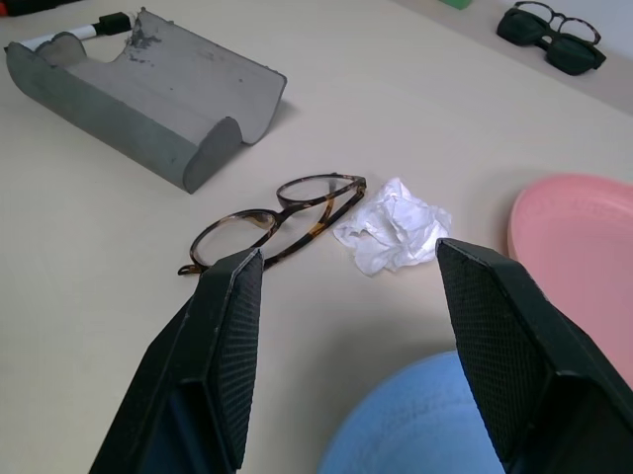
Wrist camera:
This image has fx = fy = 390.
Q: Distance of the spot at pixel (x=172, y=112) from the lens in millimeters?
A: about 291 mm
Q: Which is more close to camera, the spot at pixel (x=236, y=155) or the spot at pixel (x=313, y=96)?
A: the spot at pixel (x=236, y=155)
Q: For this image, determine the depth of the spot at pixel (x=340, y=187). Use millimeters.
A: about 279 mm
